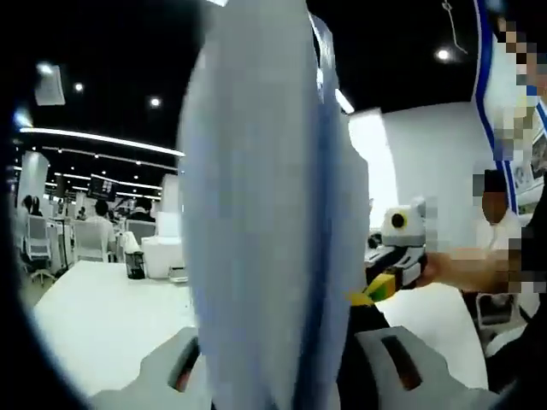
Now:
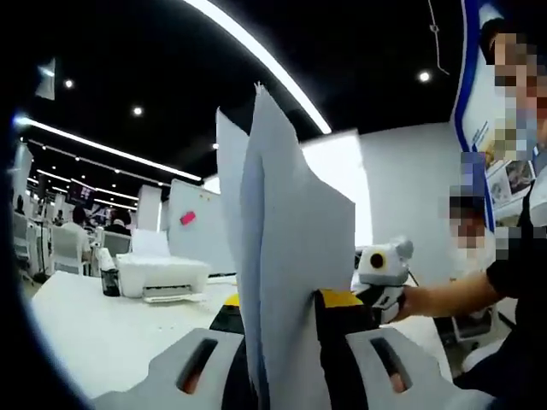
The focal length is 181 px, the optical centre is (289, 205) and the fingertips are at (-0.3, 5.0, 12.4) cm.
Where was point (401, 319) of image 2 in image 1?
[423, 284]
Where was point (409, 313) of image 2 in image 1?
[432, 279]
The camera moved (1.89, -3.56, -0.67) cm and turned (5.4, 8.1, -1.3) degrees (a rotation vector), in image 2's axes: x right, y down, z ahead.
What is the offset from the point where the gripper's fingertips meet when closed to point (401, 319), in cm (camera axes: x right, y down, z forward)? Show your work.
Same point in image 1: (423, 284)
Lens distortion: too large to triangulate
Estimated depth ≈ 21.7 cm
Right of the camera ≈ 19.0 cm
Down from the camera ≈ 19.3 cm
Offset = (right, down, depth) - fingertips = (19.0, 19.3, 21.7) - (-0.3, 5.0, 12.4) = (19.3, 14.3, 9.3) cm
Between the fingers? no
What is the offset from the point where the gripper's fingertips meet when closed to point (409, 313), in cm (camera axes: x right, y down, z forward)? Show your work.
Same point in image 1: (432, 279)
Lens distortion: too large to triangulate
Estimated depth ≈ 21.5 cm
Right of the camera ≈ 20.6 cm
Down from the camera ≈ 18.5 cm
Offset = (right, down, depth) - fingertips = (20.6, 18.5, 21.5) - (-0.3, 5.0, 12.4) = (20.9, 13.5, 9.1) cm
Between the fingers? no
